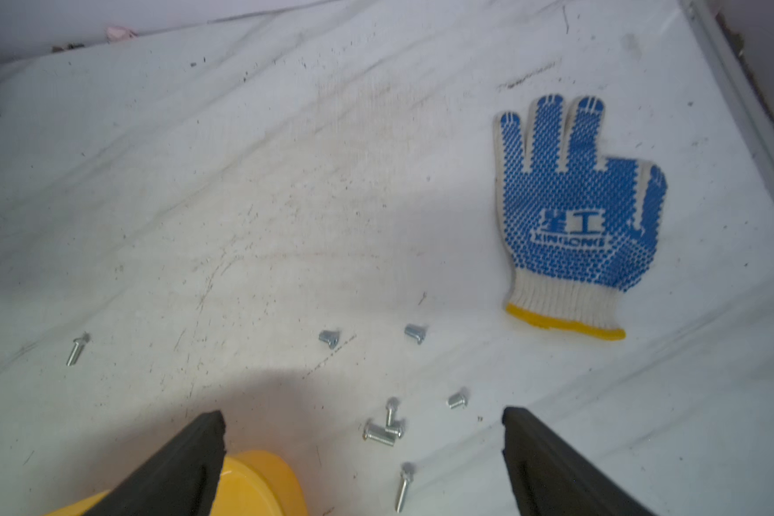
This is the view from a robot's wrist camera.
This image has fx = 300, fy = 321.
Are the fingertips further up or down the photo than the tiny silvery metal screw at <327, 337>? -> Down.
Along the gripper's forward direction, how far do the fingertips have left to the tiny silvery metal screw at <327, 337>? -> Approx. 5.2 in.
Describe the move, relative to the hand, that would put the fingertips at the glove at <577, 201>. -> 6.9 in to the right, 0.8 in up and 6.8 in forward.
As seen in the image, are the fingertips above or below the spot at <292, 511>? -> Above.
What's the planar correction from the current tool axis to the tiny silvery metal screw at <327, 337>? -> 1.1 in to the left and 3.1 in down.
